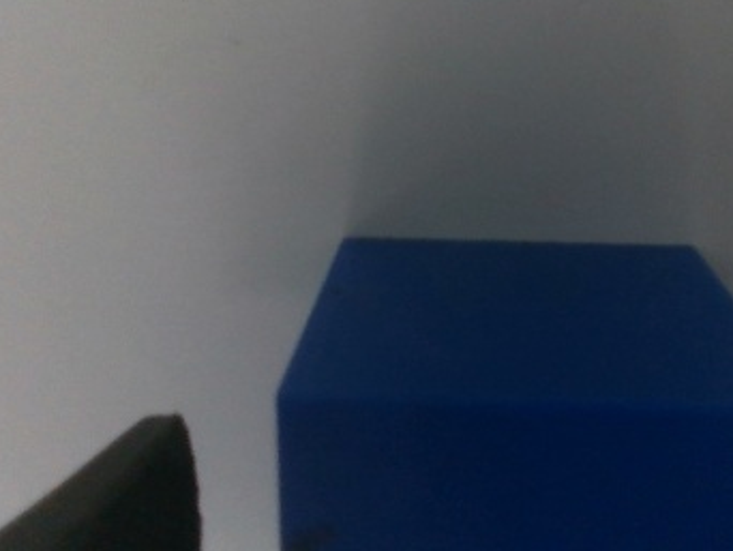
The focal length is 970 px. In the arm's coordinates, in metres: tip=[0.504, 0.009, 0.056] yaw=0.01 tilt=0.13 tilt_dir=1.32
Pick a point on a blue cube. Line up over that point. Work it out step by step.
Blue cube: pixel (545, 417)
Going straight down, the gripper lands at: (494, 487)
Offset right in the picture ≈ 0.004 m
Offset up in the picture ≈ 0.016 m
Picture right, in the arm's axes = (cos(yaw), sin(yaw)) = (cos(0.01), sin(0.01)) = (1.000, 0.010)
Picture up, in the arm's axes = (-sin(yaw), cos(yaw)) = (-0.010, 1.000)
Move = offset right · picture right + offset up · picture up = 0.004 · (1.000, 0.010) + 0.016 · (-0.010, 1.000) = (0.004, 0.016) m
Target = tip + move = (0.504, 0.009) + (0.004, 0.016) = (0.508, 0.025) m
Length of the move = √(0.004² + 0.016²) = 0.016 m
Lined up to begin with (within 0.02 m)? 0.016 < 0.02, so yes
